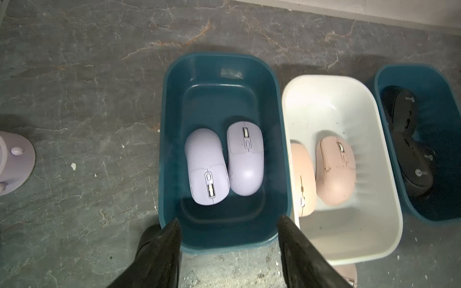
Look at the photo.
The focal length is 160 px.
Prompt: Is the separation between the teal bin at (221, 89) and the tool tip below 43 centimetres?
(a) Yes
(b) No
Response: (a) Yes

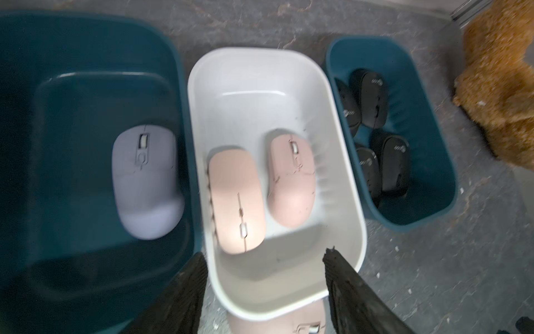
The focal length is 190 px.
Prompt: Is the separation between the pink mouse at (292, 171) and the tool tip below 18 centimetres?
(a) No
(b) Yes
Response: (b) Yes

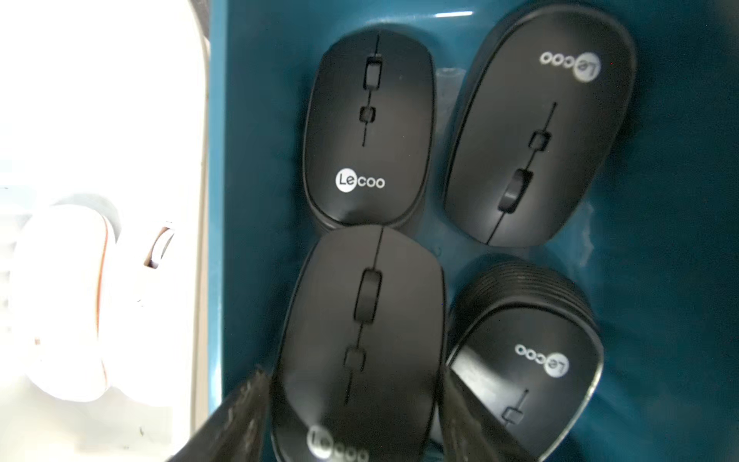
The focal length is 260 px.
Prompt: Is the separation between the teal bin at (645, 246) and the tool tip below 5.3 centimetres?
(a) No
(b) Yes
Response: (a) No

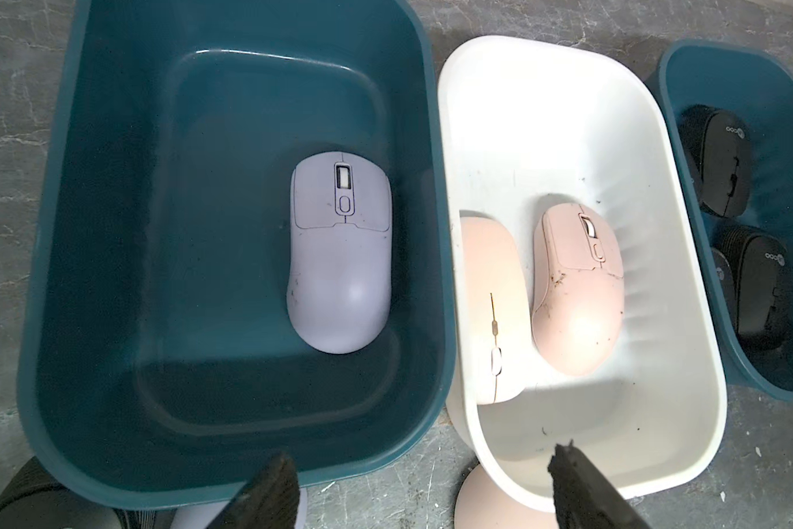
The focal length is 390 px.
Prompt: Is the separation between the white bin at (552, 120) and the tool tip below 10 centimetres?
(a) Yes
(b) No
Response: (b) No

